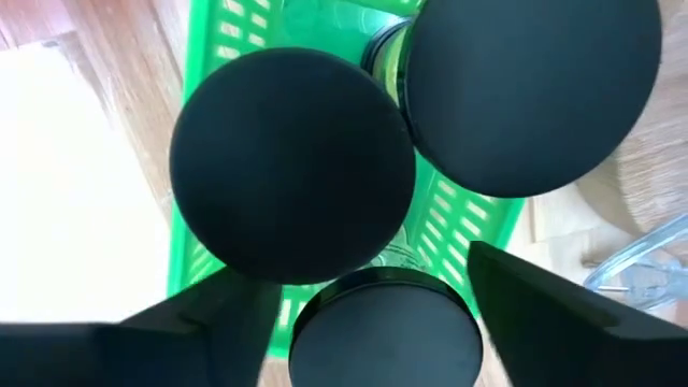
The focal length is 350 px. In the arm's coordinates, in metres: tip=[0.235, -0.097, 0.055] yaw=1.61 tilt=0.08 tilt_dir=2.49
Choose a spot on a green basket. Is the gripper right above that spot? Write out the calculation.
Green basket: pixel (455, 216)
Where the gripper would land: (379, 255)
Offset right in the image ≈ 0.038 m
Offset up in the image ≈ -0.001 m
Image right, in the arm's axes = (cos(yaw), sin(yaw)) = (cos(1.61), sin(1.61)) = (-0.039, 0.999)
Image up, in the arm's axes = (-sin(yaw), cos(yaw)) = (-0.999, -0.039)
Move = offset right × image right + offset up × image up = 0.038 × (-0.039, 0.999) + (-0.001) × (-0.999, -0.039) = (0.000, 0.038) m
Goal = tip + move = (0.235, -0.097) + (0.000, 0.038) = (0.235, -0.059) m
Distance to move = √(0.000² + 0.038²) = 0.038 m
Lined up (within 0.02 m)? 0.038 ≥ 0.02, so no
